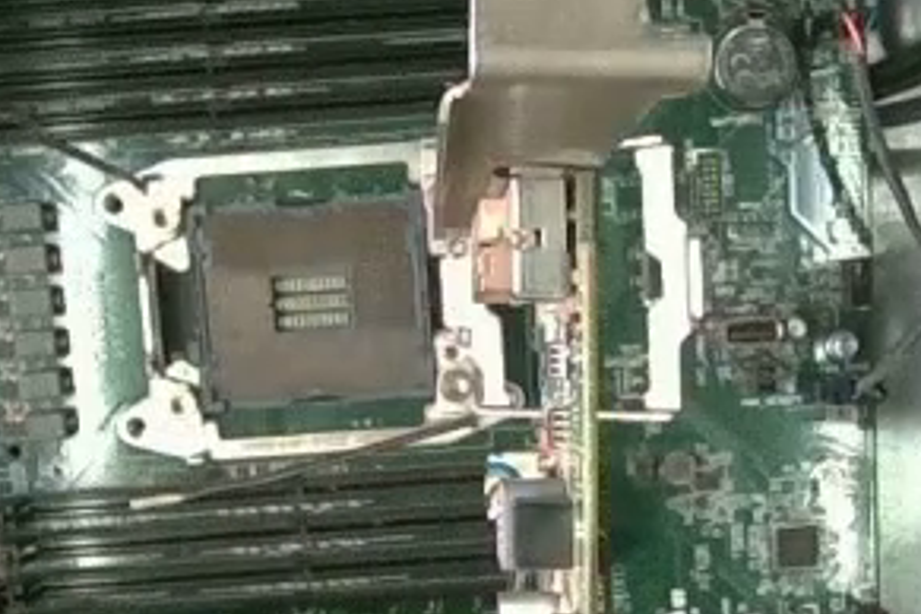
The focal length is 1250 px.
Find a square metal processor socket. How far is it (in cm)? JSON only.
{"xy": [314, 299], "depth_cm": 31.4}
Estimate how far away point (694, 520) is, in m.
0.327
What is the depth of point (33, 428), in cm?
31.4
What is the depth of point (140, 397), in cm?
31.7
